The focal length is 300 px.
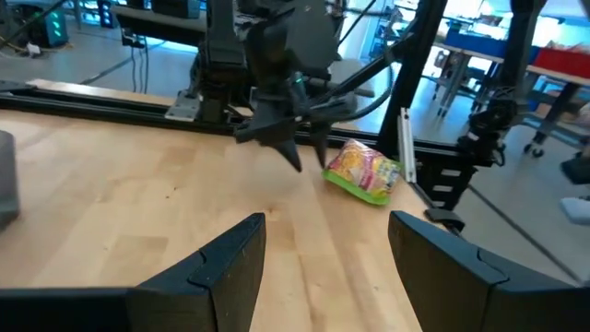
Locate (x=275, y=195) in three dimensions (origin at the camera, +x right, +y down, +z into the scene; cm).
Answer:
(-3.1, 3.8, 42.3)

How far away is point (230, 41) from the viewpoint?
509 mm

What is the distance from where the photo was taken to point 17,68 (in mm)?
2891

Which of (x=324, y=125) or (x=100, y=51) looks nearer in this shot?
(x=324, y=125)

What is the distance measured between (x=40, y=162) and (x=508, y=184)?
3.257 meters

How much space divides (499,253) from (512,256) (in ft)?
0.258

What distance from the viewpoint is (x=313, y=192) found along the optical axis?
452 millimetres

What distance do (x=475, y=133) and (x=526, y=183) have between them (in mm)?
2792

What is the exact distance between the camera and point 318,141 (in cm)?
41.4

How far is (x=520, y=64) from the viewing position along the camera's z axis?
59.9 centimetres

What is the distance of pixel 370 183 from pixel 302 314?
0.237 m

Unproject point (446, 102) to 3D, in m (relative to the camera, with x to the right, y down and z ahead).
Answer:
(2.098, -0.929, 4.174)

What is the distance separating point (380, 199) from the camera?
444 millimetres

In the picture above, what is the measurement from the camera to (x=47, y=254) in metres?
0.269

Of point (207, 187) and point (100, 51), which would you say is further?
point (100, 51)

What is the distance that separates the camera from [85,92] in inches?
23.63

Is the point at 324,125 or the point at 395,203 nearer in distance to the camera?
the point at 324,125
